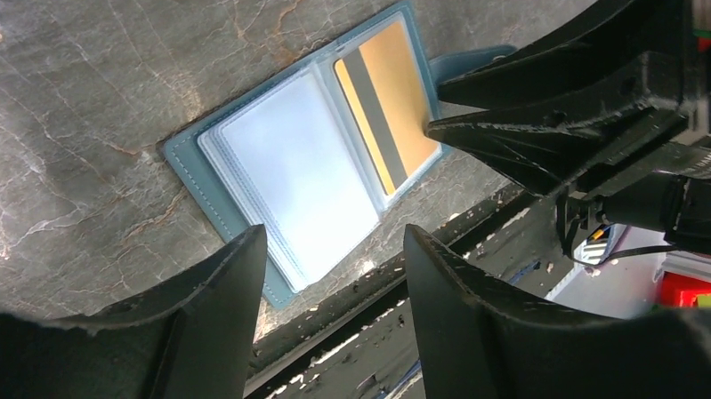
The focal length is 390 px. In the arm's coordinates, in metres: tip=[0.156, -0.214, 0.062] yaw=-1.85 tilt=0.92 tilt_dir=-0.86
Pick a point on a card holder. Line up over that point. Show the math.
Card holder: pixel (301, 161)
Spot straight below the gripper: (279, 214)
Offset right in the image ≈ 0.011 m
Offset up in the image ≈ 0.025 m
Image right, in the arm's axes = (cos(yaw), sin(yaw)) = (cos(-1.85), sin(-1.85)) = (-0.276, -0.961)
Image up, in the arm's axes = (-sin(yaw), cos(yaw)) = (0.961, -0.276)
Move = offset right × image right + offset up × image up = 0.011 × (-0.276, -0.961) + 0.025 × (0.961, -0.276) = (0.021, -0.017) m
New position = tip + move = (0.156, -0.214) + (0.021, -0.017) = (0.177, -0.231) m
Length of the move = √(0.021² + (-0.017)²) = 0.027 m
Lined up before the move (within 0.02 m)? 0.027 ≥ 0.02, so no
